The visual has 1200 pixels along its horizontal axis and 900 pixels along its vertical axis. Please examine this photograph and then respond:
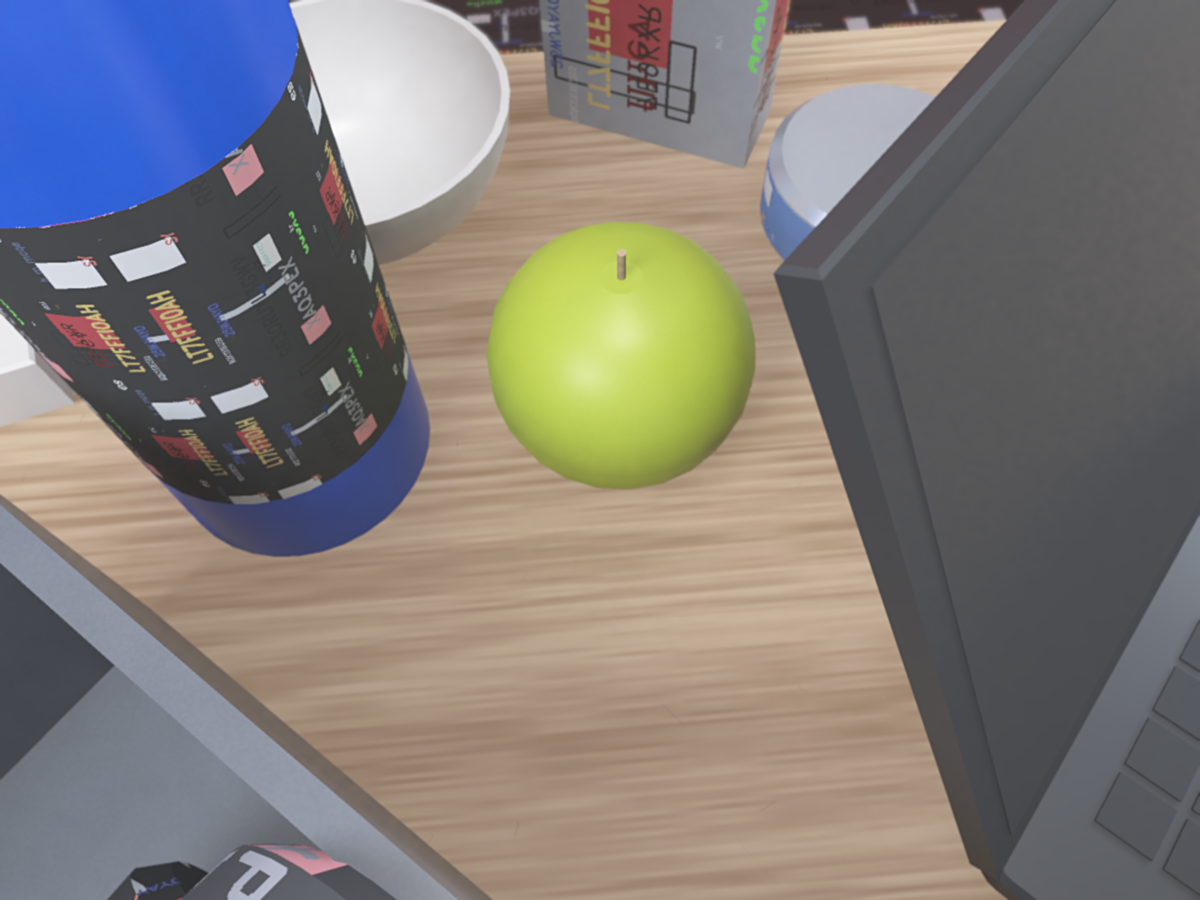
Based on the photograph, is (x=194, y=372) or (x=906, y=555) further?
(x=194, y=372)

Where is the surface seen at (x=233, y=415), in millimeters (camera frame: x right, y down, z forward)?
(-91, -9, 229)

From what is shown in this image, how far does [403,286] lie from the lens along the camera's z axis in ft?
1.17

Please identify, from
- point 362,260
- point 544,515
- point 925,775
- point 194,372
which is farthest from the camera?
point 544,515

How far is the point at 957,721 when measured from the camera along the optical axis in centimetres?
19.4

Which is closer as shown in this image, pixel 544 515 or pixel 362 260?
pixel 362 260

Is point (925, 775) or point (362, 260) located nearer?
point (362, 260)

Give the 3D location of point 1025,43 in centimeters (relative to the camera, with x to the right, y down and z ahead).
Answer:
(6.6, -6.3, 14.3)

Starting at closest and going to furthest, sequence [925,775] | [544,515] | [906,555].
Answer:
[906,555], [925,775], [544,515]

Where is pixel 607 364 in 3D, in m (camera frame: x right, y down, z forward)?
(0.002, -0.023, 0.252)

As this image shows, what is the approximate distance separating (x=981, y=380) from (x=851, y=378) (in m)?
0.04

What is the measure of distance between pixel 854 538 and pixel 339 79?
0.911 ft

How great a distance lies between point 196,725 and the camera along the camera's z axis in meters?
0.16

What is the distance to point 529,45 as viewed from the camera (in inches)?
71.74

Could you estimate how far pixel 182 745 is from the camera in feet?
0.89

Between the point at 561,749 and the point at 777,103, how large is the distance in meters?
0.29

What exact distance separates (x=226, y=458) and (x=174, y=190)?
0.09 meters

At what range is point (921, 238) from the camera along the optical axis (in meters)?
0.14

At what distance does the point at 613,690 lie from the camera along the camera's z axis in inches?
11.01

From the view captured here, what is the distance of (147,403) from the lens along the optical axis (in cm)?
22.0

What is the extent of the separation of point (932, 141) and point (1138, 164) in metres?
0.08

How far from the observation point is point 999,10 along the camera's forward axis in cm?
185.1

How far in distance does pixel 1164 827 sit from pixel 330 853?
0.725 feet
